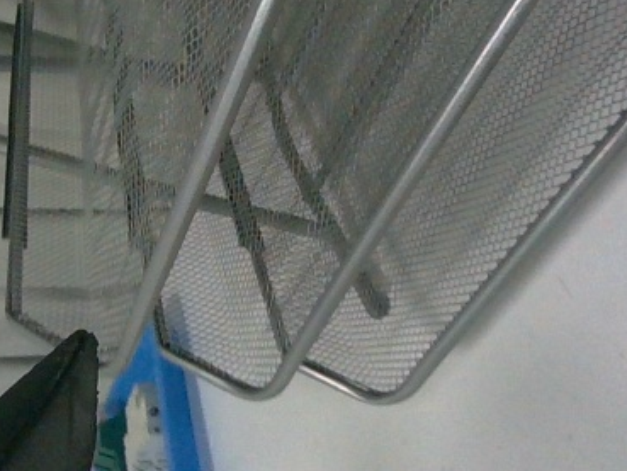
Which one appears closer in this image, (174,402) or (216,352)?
(216,352)

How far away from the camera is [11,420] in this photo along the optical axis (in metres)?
0.08

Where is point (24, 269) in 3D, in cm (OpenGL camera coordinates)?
(-11.7, -1.4, -27.1)

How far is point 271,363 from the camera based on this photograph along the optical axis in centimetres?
27.6

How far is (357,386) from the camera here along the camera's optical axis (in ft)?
0.94

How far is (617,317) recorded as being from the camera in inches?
9.77

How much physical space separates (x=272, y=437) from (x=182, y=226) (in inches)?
12.15

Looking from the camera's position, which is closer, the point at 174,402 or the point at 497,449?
the point at 497,449

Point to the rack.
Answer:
(429,73)

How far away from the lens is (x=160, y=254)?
0.635 ft

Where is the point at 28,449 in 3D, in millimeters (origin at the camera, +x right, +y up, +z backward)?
(-33, -25, -79)

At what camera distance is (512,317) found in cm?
29.2

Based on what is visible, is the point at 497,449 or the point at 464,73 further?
the point at 497,449

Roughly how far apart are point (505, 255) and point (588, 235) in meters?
0.05

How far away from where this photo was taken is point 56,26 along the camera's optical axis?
40.4 centimetres

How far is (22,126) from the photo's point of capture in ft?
1.07

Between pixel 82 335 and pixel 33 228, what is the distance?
20.9cm

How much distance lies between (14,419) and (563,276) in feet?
0.76
